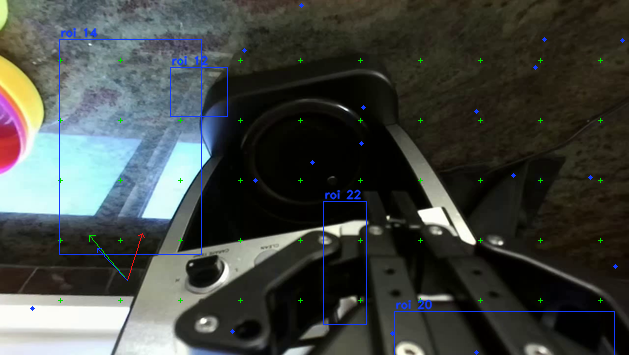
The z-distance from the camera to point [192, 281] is 18.4 centimetres.
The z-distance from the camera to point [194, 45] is 34.4 centimetres.
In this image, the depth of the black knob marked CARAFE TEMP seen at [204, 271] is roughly 18.4 centimetres.
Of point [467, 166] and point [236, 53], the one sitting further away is point [467, 166].
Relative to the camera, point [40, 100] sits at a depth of 36.2 centimetres.
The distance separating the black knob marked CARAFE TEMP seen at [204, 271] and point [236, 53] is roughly 23.9 centimetres.
